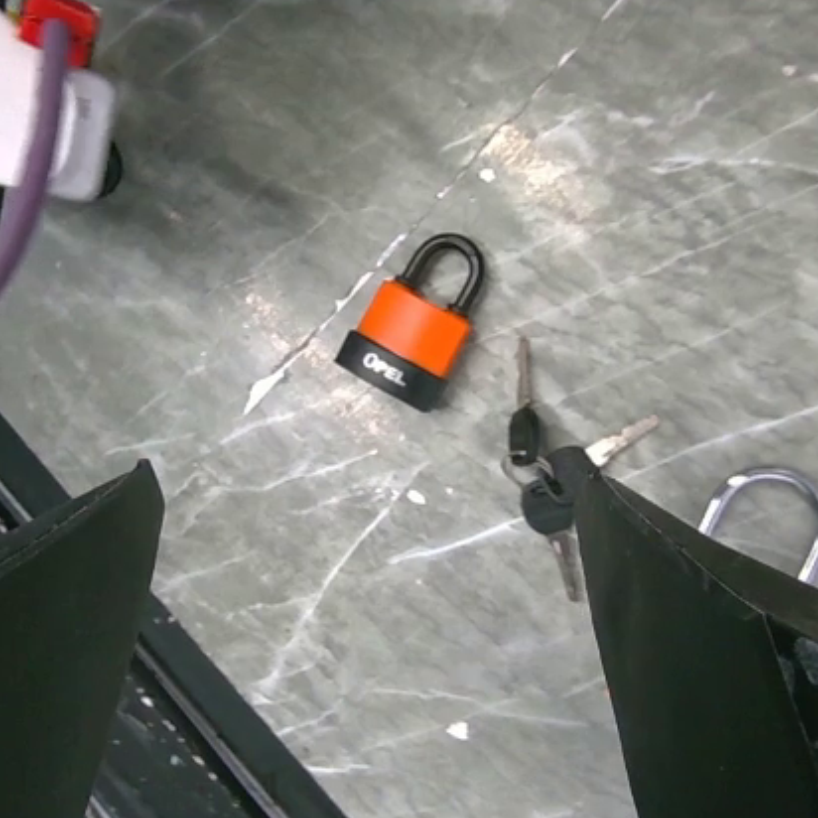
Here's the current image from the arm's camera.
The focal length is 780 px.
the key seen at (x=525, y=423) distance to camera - 323 millimetres
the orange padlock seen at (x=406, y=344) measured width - 41 millimetres
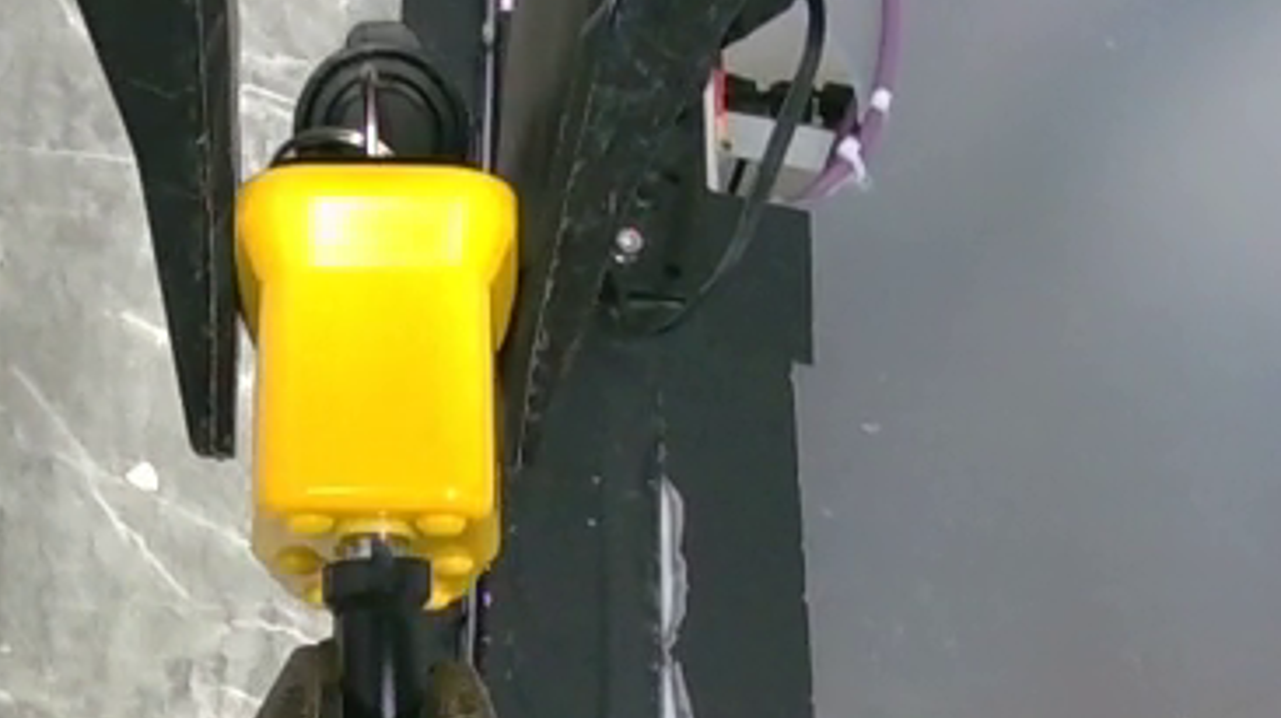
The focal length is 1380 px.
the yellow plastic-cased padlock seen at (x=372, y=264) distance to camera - 131 millimetres
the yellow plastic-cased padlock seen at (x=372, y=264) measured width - 22 millimetres
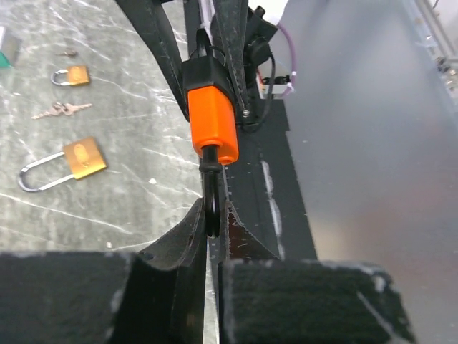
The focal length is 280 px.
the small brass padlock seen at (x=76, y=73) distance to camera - 460 millimetres
